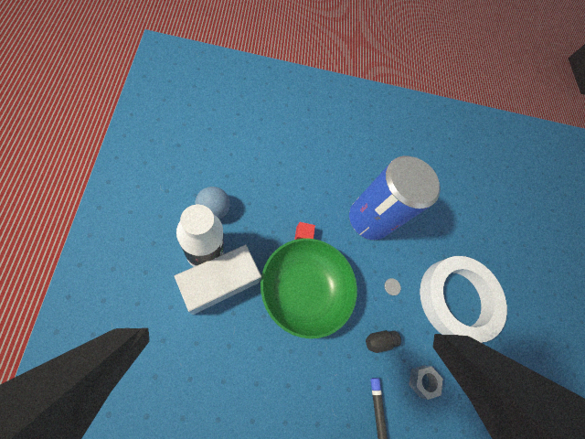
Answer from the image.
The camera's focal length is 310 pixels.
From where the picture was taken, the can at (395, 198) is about 33.7 centimeters away.
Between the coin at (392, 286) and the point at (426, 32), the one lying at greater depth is the point at (426, 32).
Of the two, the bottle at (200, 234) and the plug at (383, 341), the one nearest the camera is the bottle.
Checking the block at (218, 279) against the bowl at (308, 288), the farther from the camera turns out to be the bowl.
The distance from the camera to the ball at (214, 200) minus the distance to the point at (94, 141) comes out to -101.4 centimeters.
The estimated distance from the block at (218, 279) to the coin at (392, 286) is 23.4 centimeters.
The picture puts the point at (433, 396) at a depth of 36.7 centimeters.
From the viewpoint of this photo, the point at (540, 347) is 43.6 centimeters away.
